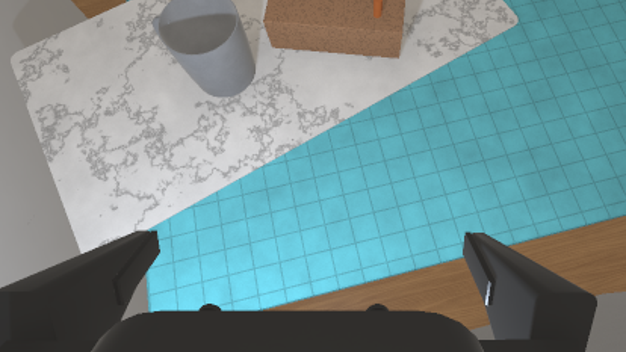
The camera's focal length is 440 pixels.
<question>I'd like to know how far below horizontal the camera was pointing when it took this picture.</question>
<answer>72 deg.</answer>
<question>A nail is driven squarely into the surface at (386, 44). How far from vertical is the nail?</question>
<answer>90 deg.</answer>
